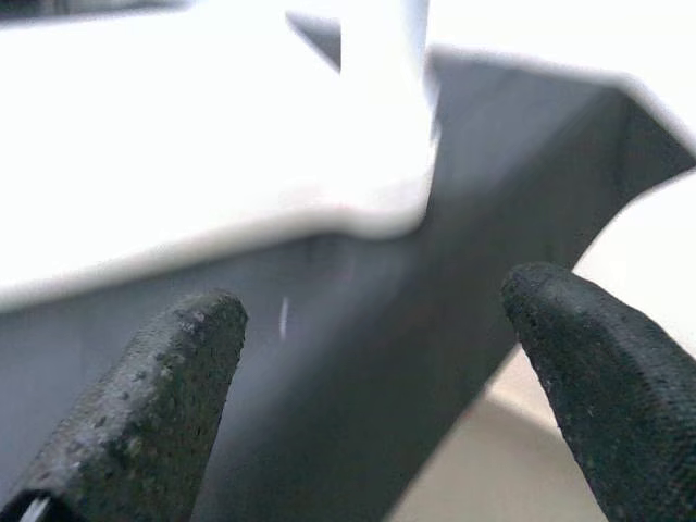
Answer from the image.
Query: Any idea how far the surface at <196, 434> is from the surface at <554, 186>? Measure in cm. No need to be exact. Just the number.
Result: 28
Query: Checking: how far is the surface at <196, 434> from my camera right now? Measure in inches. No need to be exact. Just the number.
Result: 3
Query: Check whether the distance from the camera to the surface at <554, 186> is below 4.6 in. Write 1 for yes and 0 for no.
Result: 0
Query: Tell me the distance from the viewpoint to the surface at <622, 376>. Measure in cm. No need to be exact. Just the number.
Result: 6
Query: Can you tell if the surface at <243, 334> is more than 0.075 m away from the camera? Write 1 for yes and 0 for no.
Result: 1
